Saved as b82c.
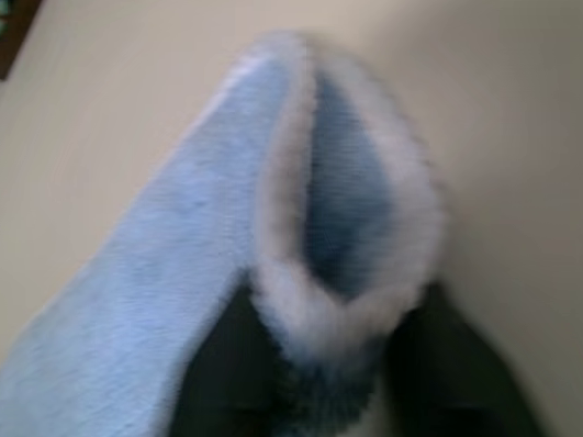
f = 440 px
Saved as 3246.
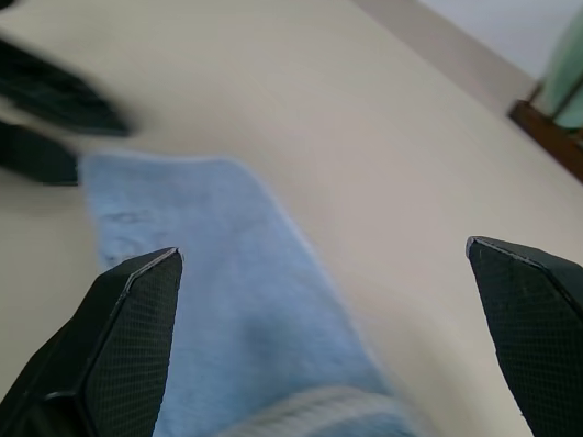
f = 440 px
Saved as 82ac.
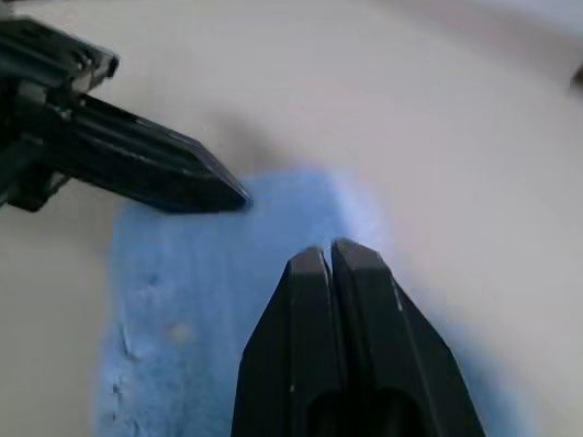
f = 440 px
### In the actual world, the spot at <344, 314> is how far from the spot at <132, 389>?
Approximately 75 millimeters

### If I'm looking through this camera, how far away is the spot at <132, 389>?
Approximately 115 millimeters

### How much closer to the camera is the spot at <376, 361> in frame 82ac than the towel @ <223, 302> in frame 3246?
142 millimeters

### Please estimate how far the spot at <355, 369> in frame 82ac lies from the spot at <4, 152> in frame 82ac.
Approximately 133 millimeters

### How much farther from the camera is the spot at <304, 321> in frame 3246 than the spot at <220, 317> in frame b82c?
140 millimeters

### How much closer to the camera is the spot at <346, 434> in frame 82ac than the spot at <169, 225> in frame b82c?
68 millimeters

